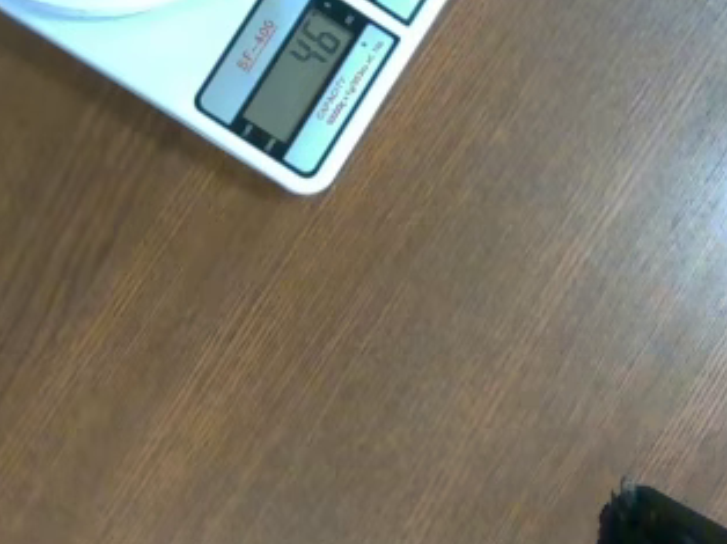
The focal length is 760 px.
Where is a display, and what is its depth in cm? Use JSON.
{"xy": [320, 40], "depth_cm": 29.5}
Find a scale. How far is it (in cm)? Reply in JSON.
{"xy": [253, 19], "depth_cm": 29.4}
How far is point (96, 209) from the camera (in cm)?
31.2
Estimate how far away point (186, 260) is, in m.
0.31
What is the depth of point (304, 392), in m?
0.30
